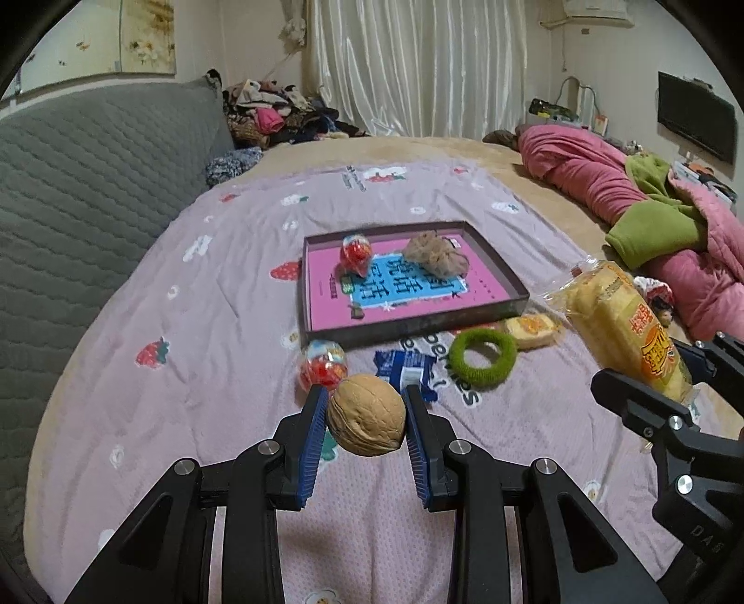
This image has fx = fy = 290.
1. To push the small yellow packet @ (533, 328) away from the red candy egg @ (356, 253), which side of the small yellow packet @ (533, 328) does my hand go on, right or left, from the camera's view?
left
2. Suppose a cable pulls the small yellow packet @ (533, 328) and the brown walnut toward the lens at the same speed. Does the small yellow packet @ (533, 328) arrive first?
no
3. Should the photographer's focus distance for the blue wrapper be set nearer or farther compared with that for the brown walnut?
farther
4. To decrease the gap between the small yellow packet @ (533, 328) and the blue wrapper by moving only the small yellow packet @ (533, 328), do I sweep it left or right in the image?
left
